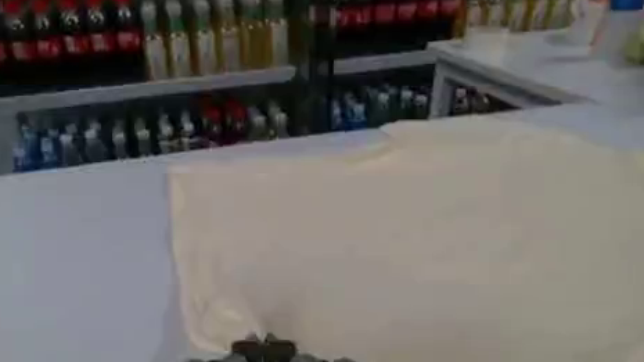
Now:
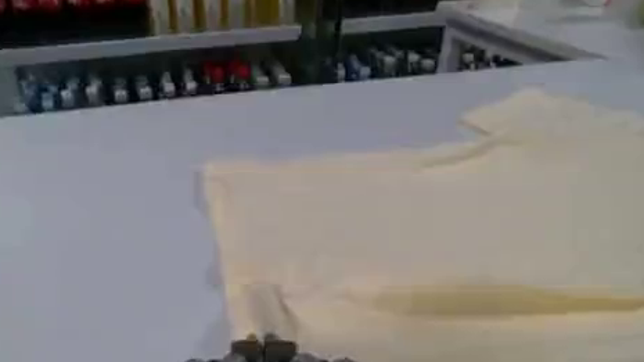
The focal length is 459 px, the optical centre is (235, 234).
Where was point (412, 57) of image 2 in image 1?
[405, 94]
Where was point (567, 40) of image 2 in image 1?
[554, 81]
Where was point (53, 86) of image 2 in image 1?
[52, 130]
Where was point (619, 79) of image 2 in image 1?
[607, 123]
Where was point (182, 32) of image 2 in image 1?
[179, 76]
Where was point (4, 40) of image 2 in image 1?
[6, 88]
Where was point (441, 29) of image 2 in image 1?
[433, 67]
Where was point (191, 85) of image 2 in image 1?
[189, 126]
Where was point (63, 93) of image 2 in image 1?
[62, 137]
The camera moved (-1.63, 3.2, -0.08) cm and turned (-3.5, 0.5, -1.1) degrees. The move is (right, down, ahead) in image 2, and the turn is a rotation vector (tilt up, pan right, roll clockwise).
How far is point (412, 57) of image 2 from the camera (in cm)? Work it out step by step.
Same point in image 1: (405, 94)
Lens distortion: small
With the camera's turn undone = (405, 94) rotated by (3.5, -0.5, 1.1) degrees = (407, 67)
Disparity in y = 67 - 57 = 10 px
Pixels from centre = 67 - 234 = -167 px
Depth = (focal length * move down - pixels from centre * move ahead) / disparity = (459 * 3.2 - (-167) * (-0.08)) / 10 = (1468.8 - 13.36) / 10 = 1455.44 / 10 = 145.5 cm
